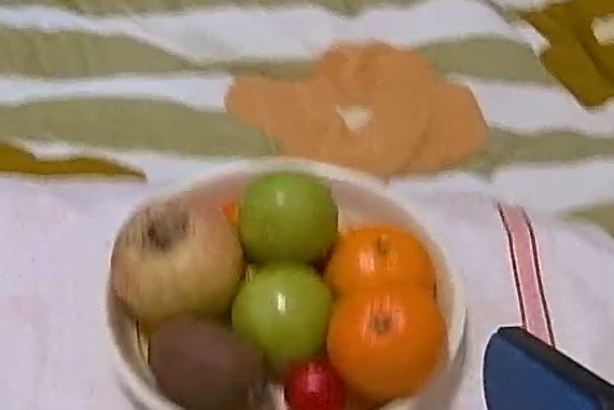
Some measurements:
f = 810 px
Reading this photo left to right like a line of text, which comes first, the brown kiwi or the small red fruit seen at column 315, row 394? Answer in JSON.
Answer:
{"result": "the brown kiwi"}
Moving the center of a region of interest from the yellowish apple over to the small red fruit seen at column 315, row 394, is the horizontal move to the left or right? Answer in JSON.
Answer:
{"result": "right"}
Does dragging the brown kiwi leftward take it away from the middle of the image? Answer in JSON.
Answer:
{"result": "yes"}
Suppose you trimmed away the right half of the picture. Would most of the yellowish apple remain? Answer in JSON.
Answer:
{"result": "yes"}
